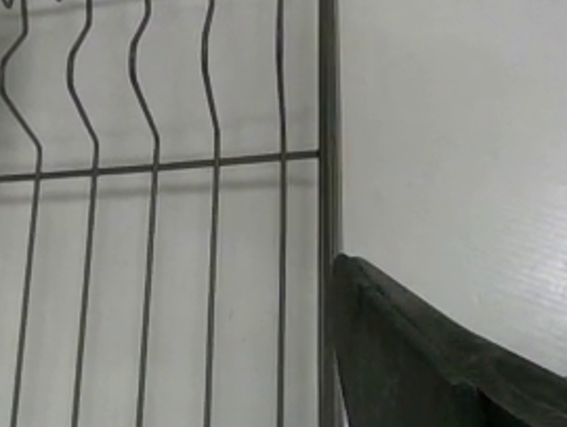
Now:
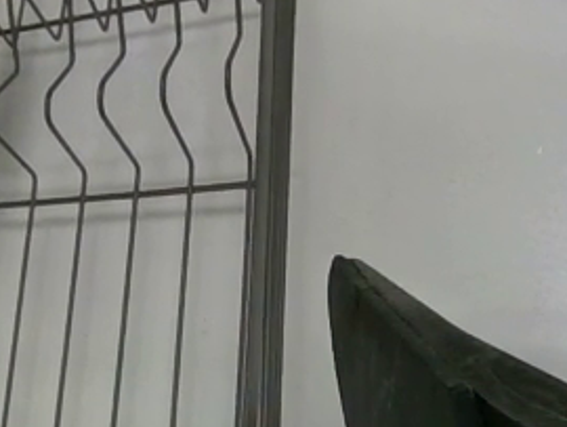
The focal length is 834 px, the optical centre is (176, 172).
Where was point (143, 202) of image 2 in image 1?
[163, 176]
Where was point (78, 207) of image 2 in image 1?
[90, 180]
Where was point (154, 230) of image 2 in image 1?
[176, 205]
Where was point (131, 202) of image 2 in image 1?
[149, 176]
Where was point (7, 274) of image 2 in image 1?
[10, 253]
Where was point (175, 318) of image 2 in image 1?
[202, 299]
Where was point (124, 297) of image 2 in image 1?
[145, 277]
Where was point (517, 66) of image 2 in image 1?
out of view
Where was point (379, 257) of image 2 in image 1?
[425, 233]
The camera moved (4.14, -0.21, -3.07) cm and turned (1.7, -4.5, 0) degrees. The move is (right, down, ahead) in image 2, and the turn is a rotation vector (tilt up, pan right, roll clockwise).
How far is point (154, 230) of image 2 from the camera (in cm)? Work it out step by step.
Match in image 1: (176, 205)
Lens distortion: small
Without the rotation = (176, 205) rotated by (-1.7, 4.5, 0) degrees = (242, 230)
Shift in x = 242 − 154 = 88 px
Pixels from centre = 242 − 176 = 66 px
Depth = (focal length × move right − pixels from centre × move ahead) / shift = (834 × 4.14 − 66 × (-3.07)) / 88 = (3452.76 − (-202.62)) / 88 = 3655.38 / 88 = 41.5 cm
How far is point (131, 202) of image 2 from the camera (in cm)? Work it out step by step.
Match in image 1: (149, 176)
Lens distortion: small
Without the rotation = (149, 176) rotated by (-1.7, 4.5, 0) degrees = (215, 201)
Shift in x = 215 − 131 = 84 px
Pixels from centre = 215 − 176 = 39 px
Depth = (focal length × move right − pixels from centre × move ahead) / shift = (834 × 4.14 − 39 × (-3.07)) / 84 = (3452.76 − (-119.73)) / 84 = 3572.49 / 84 = 42.5 cm
